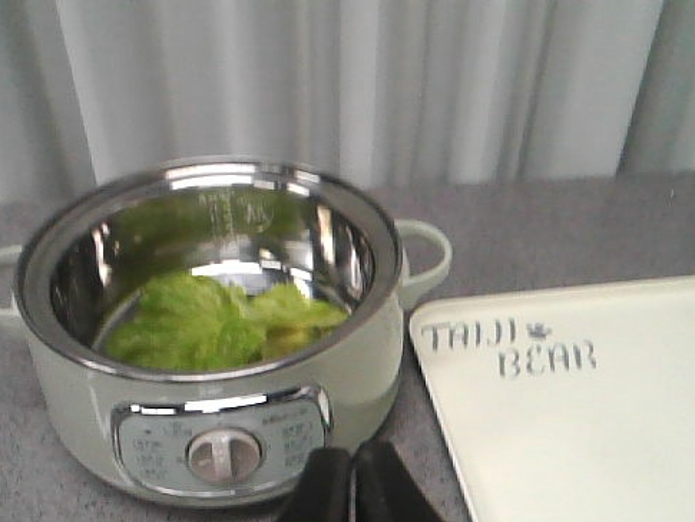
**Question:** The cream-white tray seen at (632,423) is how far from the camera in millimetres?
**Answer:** approx. 507 millimeters

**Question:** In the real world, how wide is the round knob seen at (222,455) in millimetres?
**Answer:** approx. 39 millimeters

